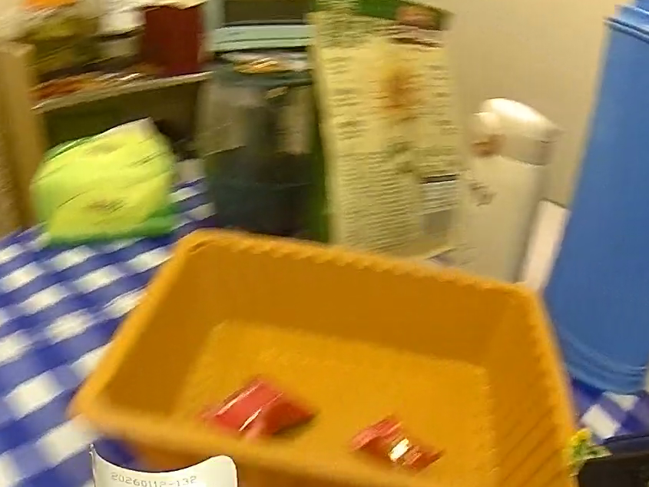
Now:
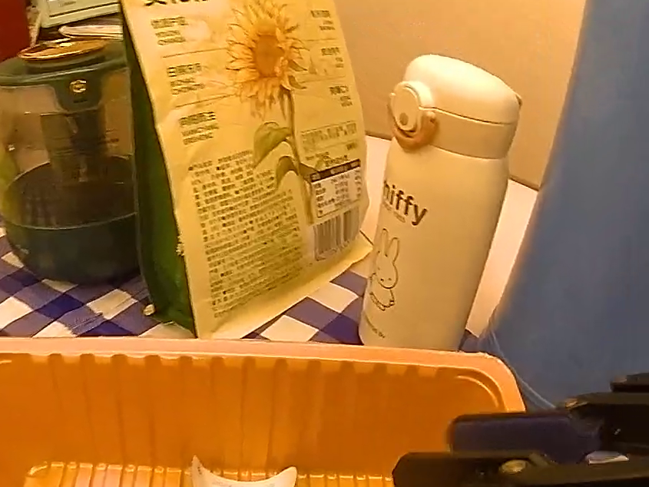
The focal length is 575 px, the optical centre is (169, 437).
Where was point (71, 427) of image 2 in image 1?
[251, 298]
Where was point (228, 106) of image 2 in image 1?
[371, 120]
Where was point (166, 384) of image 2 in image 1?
[317, 277]
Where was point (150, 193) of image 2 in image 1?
[315, 168]
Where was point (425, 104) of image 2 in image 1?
[493, 126]
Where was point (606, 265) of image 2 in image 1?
[608, 239]
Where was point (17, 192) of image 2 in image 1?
[221, 158]
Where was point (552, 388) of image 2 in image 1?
[576, 331]
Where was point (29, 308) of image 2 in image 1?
hidden
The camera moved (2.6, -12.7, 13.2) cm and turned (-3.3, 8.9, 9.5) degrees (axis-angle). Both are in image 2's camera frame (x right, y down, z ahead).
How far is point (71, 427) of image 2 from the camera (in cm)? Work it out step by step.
Match in image 1: (251, 298)
Lens distortion: small
Without the rotation = (251, 298) rotated by (3.3, -8.9, -9.5) degrees = (135, 259)
Shift in y = 259 − 427 = -168 px
Pixels from centre = 259 − 437 = -178 px
Depth = (focal length × move down − pixels from centre × move ahead) ÷ shift = (575 × (-12.7) − (-178) × 13.2) ÷ (-168) = (-7302.5 − (-2349.6)) ÷ (-168) = -4952.9 ÷ (-168) = 29.5 cm
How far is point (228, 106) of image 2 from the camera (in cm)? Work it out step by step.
Match in image 1: (371, 120)
Lens distortion: too large to triangulate
Estimated depth ≈ 28.9 cm
